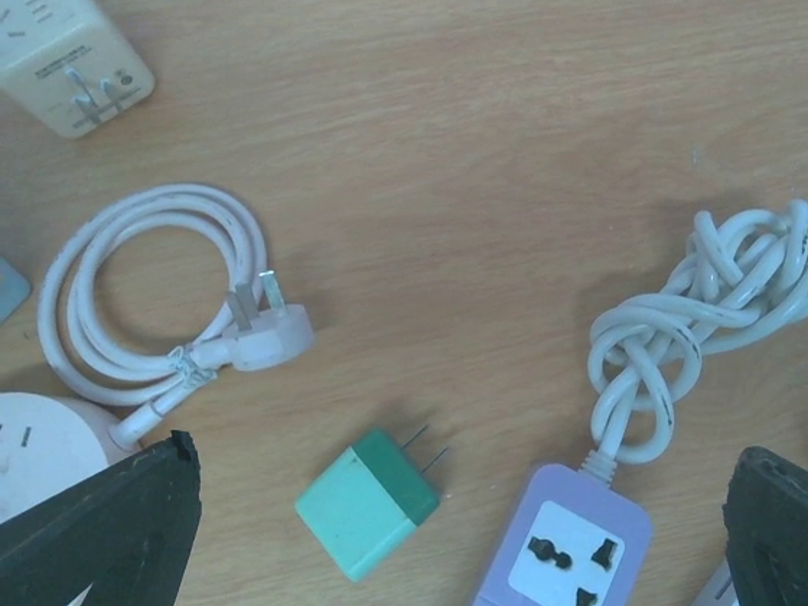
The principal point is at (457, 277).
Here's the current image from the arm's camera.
Suppose the fingertips of the gripper sit at the origin. Along the camera axes, x right, y down, z forward, where is the purple power strip, in mm?
=> (39, 71, 110)
where is the plug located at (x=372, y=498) relative to the camera? answer as x, y, z in mm, using x right, y down, z forward.
=> (-33, 85, 217)
